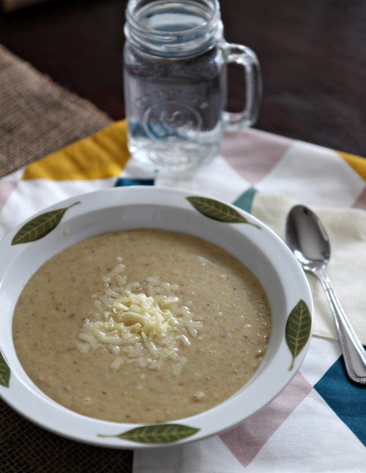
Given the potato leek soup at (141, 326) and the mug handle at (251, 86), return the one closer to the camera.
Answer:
The potato leek soup.
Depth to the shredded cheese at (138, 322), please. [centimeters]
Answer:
Approx. 65.3 cm.
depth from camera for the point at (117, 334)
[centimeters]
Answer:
Approx. 65.3 cm.
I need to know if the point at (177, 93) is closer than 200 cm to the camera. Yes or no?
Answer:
Yes.
